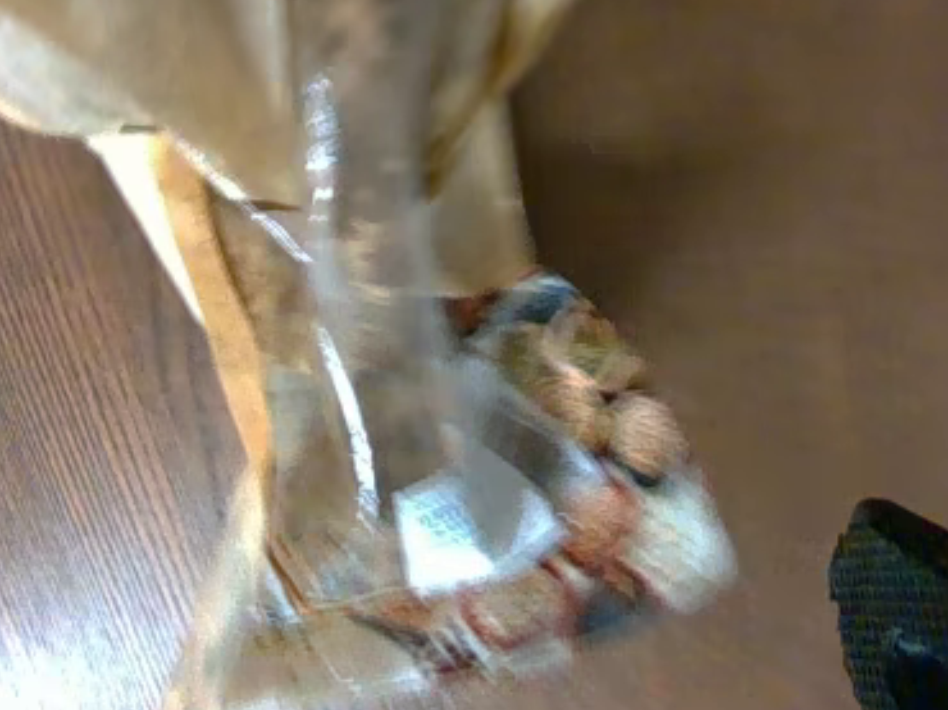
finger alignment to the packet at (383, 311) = 0.3 inches left, 0.0 inches up
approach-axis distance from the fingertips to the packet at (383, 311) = 2.1 inches
